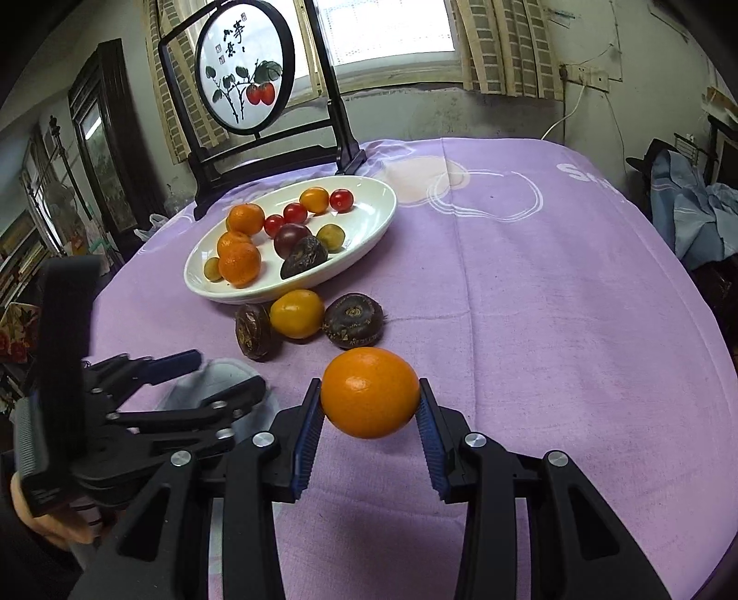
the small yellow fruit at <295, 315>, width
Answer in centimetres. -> 4 centimeters
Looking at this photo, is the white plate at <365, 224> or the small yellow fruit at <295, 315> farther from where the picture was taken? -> The white plate
